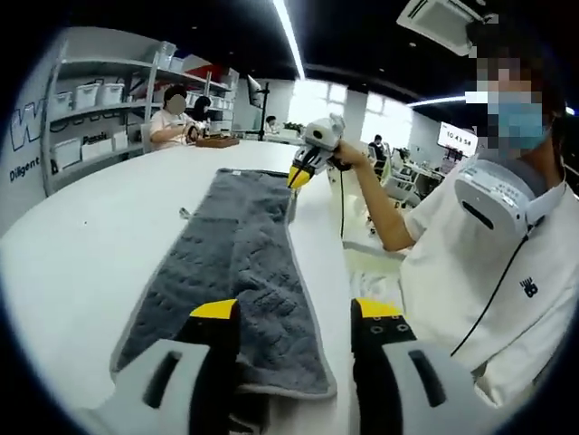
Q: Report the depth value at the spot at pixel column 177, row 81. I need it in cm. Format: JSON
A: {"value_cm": 225.6}
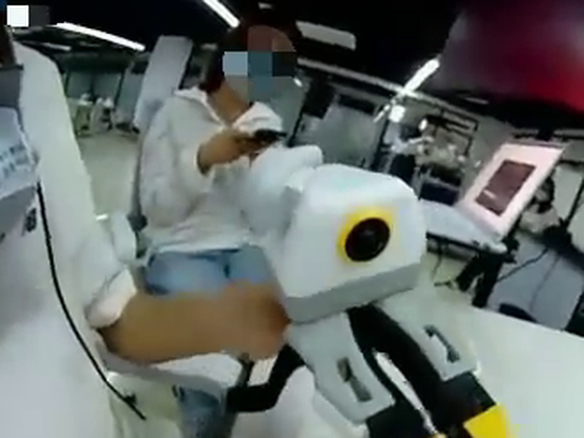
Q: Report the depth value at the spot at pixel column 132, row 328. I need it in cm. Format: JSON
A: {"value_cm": 39.6}
